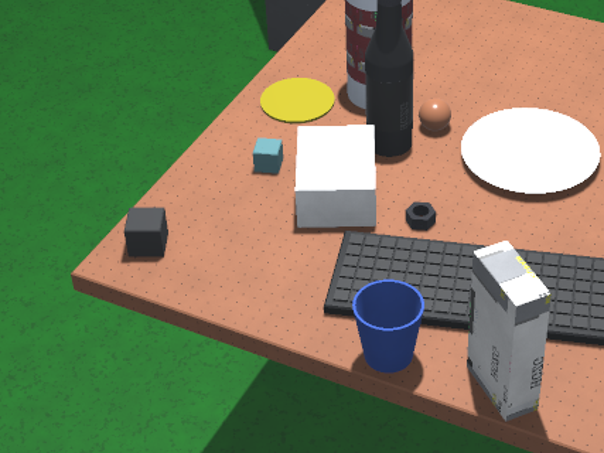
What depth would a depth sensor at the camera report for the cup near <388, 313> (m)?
1.40 meters

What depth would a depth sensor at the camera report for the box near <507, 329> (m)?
1.25 meters

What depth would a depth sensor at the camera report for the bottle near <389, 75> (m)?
1.57 meters

